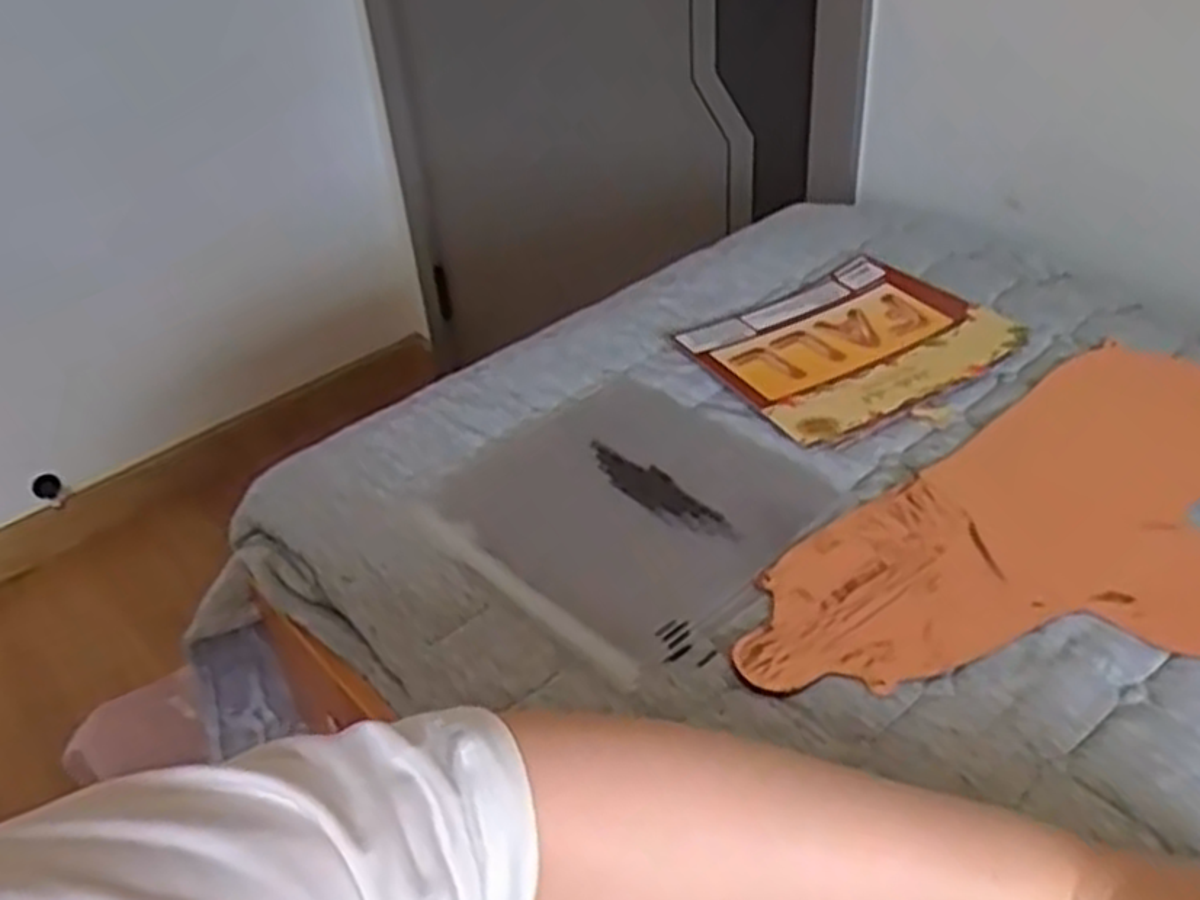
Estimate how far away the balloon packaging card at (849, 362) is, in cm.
76.3
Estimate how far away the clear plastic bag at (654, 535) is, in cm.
64.1
